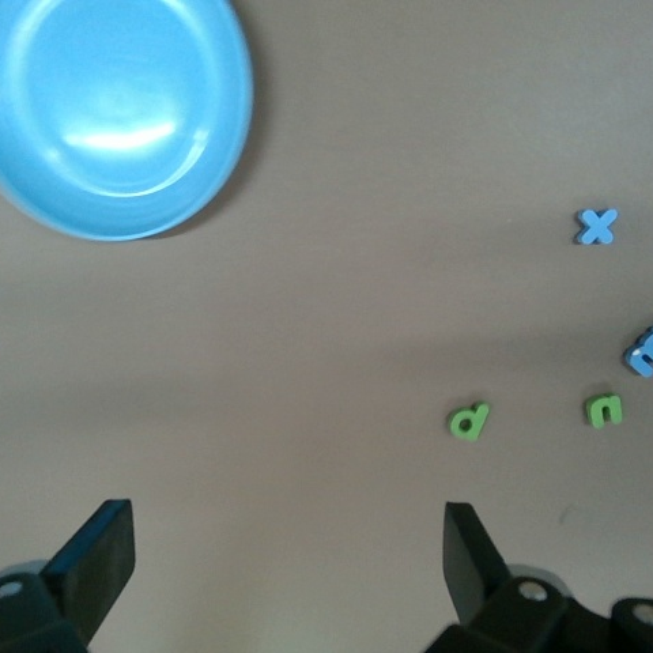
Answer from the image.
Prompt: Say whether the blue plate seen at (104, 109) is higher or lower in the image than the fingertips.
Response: In the image, the blue plate seen at (104, 109) appears higher than the fingertips.

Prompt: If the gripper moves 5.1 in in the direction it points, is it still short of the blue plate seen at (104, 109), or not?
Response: yes

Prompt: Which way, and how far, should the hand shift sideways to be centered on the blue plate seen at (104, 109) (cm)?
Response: Estimate: 14.1 cm left.

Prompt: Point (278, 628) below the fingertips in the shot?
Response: Yes.

